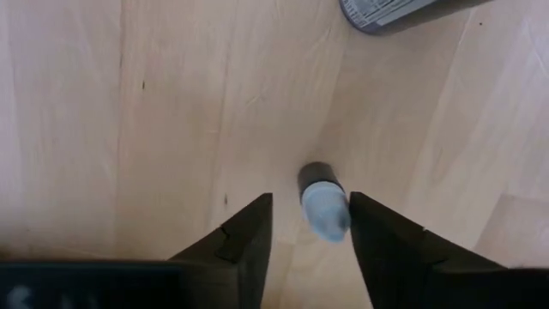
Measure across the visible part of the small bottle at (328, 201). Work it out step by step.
True size ≈ 1.7 cm
Opposite edges: (302, 206), (345, 198)
Size in pixels = √((345 - 302)² + (206 - 198)²) = 44 px
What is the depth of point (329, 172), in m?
0.127
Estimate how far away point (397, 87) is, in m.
0.117
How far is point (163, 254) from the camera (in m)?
0.145
